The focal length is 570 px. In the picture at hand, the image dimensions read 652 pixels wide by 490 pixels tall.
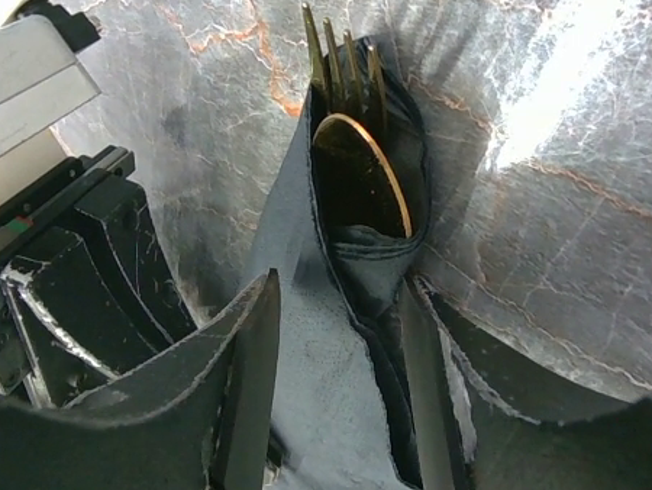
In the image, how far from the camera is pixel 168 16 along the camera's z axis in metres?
0.189

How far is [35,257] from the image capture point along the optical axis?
159 mm

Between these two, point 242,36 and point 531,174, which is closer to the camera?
point 531,174

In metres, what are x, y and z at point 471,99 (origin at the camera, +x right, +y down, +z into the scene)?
(0.031, -0.031, 0.119)

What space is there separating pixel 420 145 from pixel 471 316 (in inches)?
1.77

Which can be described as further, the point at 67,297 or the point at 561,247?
the point at 67,297

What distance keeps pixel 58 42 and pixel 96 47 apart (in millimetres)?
109

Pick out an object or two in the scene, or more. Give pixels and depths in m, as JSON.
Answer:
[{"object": "utensils", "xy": [355, 136], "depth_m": 0.130}, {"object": "napkin", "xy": [323, 413], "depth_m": 0.186}]

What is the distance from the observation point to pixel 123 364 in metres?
0.186

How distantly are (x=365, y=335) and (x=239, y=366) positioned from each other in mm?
67

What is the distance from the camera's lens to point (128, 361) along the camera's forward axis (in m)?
0.188

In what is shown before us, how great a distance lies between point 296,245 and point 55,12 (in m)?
0.085

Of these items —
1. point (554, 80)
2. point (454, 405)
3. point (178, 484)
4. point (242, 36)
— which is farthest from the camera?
point (242, 36)

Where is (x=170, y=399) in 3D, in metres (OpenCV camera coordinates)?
(-0.020, 0.020, 0.076)

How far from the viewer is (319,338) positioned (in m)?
0.168

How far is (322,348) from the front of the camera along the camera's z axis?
170 mm

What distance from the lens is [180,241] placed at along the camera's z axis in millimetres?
243

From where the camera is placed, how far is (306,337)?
0.172 meters
